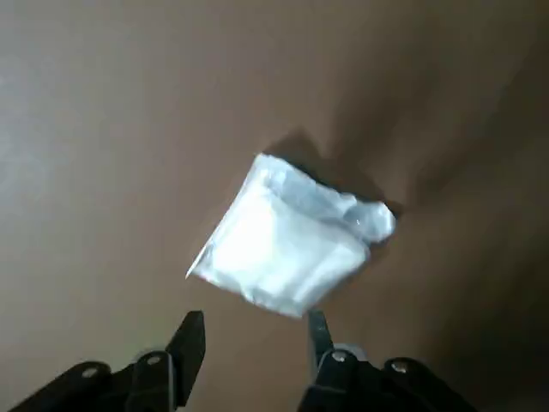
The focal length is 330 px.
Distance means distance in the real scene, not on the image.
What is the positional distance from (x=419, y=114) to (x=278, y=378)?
28.3 centimetres

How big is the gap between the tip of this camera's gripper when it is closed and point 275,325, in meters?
0.129

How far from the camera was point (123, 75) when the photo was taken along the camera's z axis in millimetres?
155

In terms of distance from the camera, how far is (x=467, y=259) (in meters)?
0.237

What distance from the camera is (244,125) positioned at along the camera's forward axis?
0.171m

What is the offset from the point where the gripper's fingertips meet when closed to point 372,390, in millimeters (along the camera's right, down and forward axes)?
(37, -1, -59)

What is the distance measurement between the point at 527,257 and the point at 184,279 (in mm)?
249

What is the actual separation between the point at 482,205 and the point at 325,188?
103 millimetres

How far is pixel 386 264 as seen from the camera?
23.7 centimetres

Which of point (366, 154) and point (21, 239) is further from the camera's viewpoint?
point (21, 239)

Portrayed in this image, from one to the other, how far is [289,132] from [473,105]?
94 mm

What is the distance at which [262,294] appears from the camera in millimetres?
236

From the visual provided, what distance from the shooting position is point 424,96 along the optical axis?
6.49 inches

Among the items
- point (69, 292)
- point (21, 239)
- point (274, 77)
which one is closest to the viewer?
point (274, 77)

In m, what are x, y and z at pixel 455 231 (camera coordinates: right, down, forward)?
(0.120, 0.016, 0.221)

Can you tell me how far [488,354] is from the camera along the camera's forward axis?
31.6 cm

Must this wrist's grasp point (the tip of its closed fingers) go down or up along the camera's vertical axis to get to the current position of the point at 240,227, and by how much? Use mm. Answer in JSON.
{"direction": "up", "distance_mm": 43}

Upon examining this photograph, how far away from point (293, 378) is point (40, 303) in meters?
0.236

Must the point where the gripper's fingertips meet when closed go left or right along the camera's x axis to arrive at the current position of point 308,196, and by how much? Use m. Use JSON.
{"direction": "right", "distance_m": 0.027}

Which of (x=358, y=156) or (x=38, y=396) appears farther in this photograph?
(x=358, y=156)

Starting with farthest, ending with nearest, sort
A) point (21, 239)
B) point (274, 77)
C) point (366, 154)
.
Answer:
point (21, 239) → point (366, 154) → point (274, 77)

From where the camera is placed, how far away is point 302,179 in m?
0.186

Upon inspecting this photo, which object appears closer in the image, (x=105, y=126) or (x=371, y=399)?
(x=371, y=399)

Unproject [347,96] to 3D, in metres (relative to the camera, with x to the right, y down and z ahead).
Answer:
(0.036, -0.055, 0.164)

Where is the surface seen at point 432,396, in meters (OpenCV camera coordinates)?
(0.041, 0.050, 0.086)

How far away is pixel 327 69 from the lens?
0.510 ft
